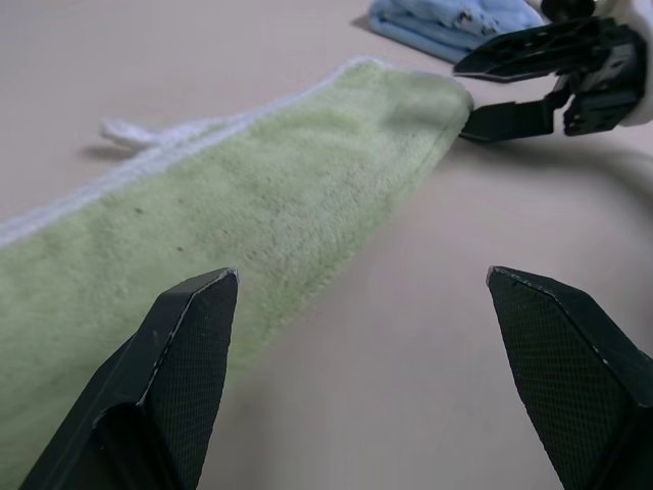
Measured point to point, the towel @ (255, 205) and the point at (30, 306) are 4 inches apart.
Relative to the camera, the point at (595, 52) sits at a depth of 9 inches.
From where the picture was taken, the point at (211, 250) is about 7 inches away.
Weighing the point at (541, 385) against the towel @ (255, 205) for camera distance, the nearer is the point at (541, 385).
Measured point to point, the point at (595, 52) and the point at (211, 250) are 10 inches apart.
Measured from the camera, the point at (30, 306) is 6 inches away.
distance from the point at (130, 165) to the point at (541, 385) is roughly 8 inches
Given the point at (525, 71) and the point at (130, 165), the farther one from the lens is the point at (525, 71).
